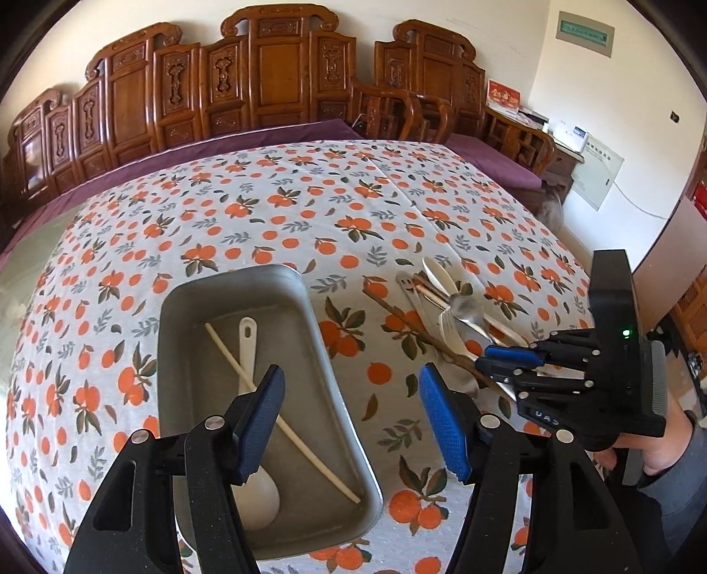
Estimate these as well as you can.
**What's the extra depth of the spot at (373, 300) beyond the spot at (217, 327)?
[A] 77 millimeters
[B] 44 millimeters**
[B]

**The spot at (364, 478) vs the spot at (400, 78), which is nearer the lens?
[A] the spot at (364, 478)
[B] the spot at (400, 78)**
[A]

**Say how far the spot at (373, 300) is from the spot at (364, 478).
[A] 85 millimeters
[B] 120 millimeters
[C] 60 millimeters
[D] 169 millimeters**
[D]

